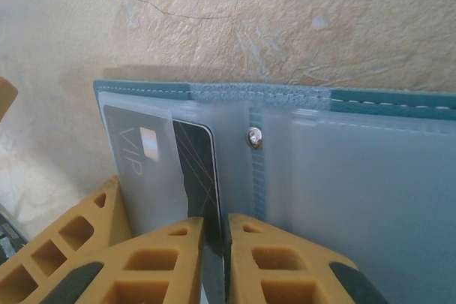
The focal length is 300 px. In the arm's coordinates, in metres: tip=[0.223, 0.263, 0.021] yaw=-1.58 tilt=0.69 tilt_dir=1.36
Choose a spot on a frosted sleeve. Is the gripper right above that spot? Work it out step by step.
Frosted sleeve: pixel (137, 169)
Where the gripper would land: (219, 226)
Offset right in the picture ≈ -0.043 m
Offset up in the picture ≈ 0.006 m
Picture right, in the arm's axes = (cos(yaw), sin(yaw)) = (cos(-1.58), sin(-1.58)) = (-0.009, -1.000)
Picture up, in the arm's axes = (-sin(yaw), cos(yaw)) = (1.000, -0.009)
Move = offset right * picture right + offset up * picture up = -0.043 * (-0.009, -1.000) + 0.006 * (1.000, -0.009) = (0.006, 0.043) m
New position = tip + move = (0.223, 0.263) + (0.006, 0.043) = (0.229, 0.306) m
Distance to move = sqrt(0.006^2 + 0.043^2) = 0.043 m
Lined up (within 0.02 m)? 0.043 >= 0.02, so no
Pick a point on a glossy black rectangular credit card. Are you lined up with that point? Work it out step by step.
Glossy black rectangular credit card: pixel (197, 161)
Where the gripper would land: (219, 226)
Offset right in the picture ≈ -0.008 m
Offset up in the picture ≈ 0.020 m
Picture right, in the arm's axes = (cos(yaw), sin(yaw)) = (cos(-1.58), sin(-1.58)) = (-0.009, -1.000)
Picture up, in the arm's axes = (-sin(yaw), cos(yaw)) = (1.000, -0.009)
Move = offset right * picture right + offset up * picture up = -0.008 * (-0.009, -1.000) + 0.020 * (1.000, -0.009) = (0.020, 0.008) m
New position = tip + move = (0.223, 0.263) + (0.020, 0.008) = (0.243, 0.271) m
Distance to move = sqrt(0.020^2 + 0.008^2) = 0.022 m
Lined up (within 0.02 m)? 0.022 >= 0.02, so no
